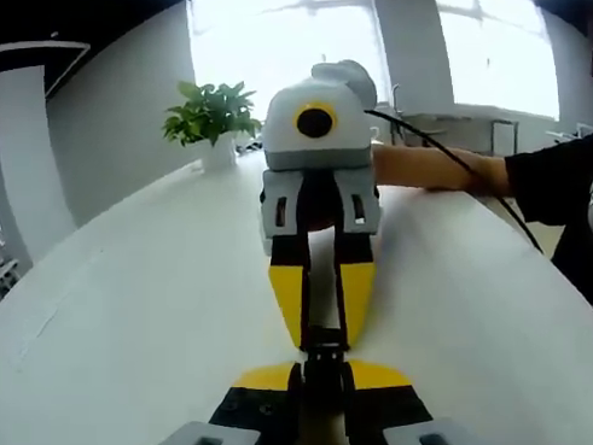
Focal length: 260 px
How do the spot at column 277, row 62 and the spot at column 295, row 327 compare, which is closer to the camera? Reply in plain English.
Between the spot at column 295, row 327 and the spot at column 277, row 62, the nearer to the camera turns out to be the spot at column 295, row 327.
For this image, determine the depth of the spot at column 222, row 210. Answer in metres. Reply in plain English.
In this image, the depth of the spot at column 222, row 210 is roughly 0.431 meters.
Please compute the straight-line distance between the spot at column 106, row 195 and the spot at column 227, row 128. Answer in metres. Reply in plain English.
Taking depth into account, the spot at column 106, row 195 and the spot at column 227, row 128 are 2.711 meters apart.
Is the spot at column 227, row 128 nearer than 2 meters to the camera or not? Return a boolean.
True
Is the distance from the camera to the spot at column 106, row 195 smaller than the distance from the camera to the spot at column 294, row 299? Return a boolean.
False
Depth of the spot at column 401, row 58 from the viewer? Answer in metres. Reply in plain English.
From the lens, the spot at column 401, row 58 is about 1.805 meters away.
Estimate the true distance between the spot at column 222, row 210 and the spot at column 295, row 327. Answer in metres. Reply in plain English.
A string stretched from the spot at column 222, row 210 to the spot at column 295, row 327 would measure 0.331 meters.
